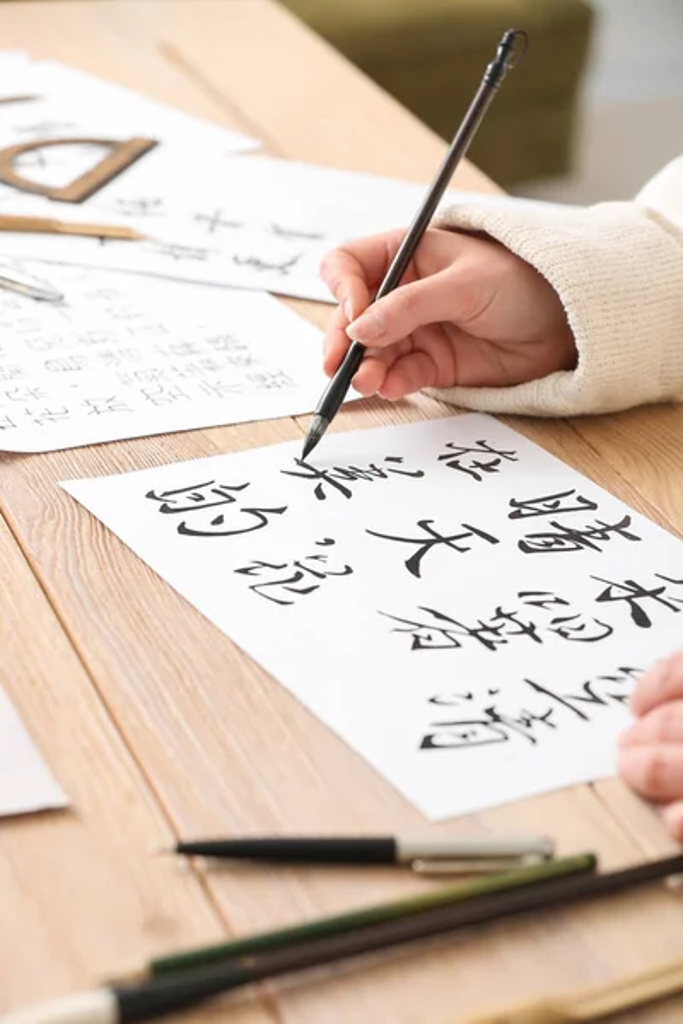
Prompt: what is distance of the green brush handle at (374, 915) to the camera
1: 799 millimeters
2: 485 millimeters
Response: 1

